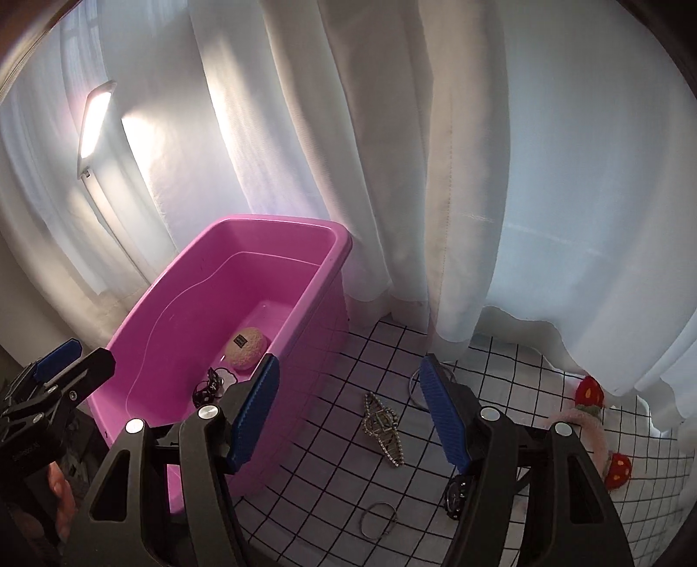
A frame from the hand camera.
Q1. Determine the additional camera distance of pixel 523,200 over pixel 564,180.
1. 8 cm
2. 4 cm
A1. 2.

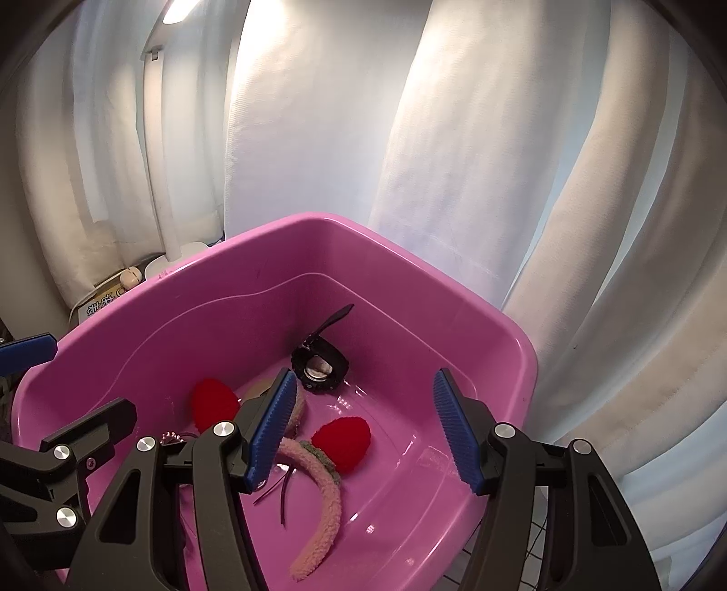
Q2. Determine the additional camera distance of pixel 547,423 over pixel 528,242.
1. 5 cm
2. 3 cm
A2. 1.

